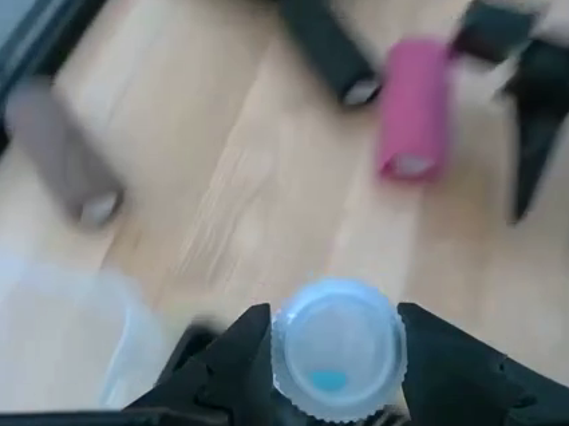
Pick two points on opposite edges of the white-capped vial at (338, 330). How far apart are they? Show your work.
Actual span ≈ 3.1 cm
Edges: (338, 279), (338, 422)
Apparent span = 422 - 279 = 143 px
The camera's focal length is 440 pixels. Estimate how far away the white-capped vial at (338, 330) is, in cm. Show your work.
Depth = focal length × actual span / apparent span = 440 × 3.1 / 143 = 9.5 cm
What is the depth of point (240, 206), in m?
0.285
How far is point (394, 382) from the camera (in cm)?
9.5
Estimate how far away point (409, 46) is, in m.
0.291
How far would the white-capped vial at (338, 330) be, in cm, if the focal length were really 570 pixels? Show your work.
Depth = focal length × actual span / apparent span = 570 × 3.1 / 143 = 12.4 cm
